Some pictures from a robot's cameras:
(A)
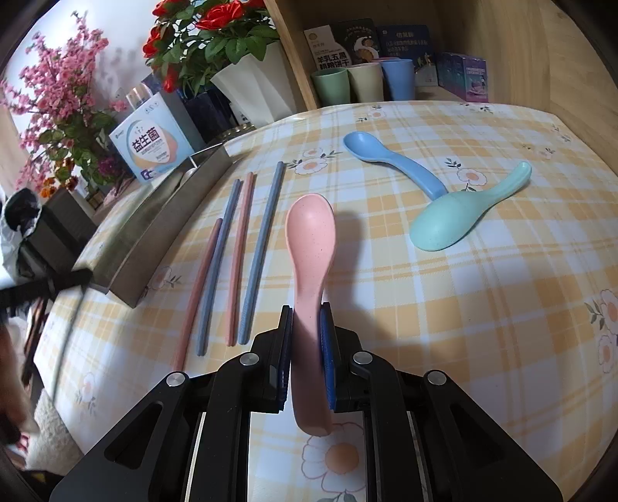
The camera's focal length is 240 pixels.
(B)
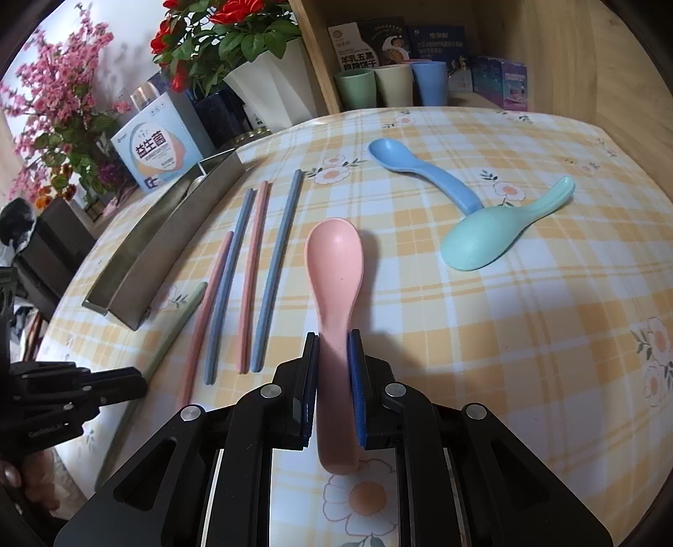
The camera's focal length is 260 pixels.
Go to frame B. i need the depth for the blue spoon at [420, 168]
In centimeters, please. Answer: Approximately 19.1 cm.
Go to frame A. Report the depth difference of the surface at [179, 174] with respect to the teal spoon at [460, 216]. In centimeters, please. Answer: By about 21.8 cm.
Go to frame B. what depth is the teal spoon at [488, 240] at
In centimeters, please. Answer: Maybe 13.1 cm.
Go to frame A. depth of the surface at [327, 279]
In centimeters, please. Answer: 15.4 cm.
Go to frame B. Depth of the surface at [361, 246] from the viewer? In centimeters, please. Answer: 15.8 cm.
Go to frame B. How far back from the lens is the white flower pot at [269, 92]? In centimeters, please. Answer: Close to 34.9 cm.
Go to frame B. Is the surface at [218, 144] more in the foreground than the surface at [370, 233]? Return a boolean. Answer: false
